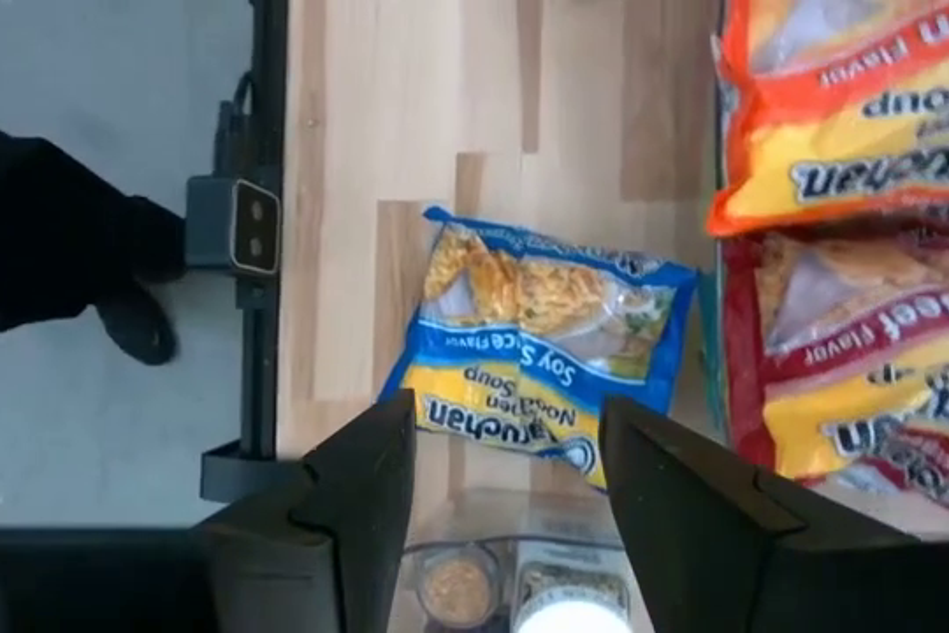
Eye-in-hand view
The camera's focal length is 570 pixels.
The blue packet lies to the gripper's right.
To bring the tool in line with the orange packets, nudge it right.
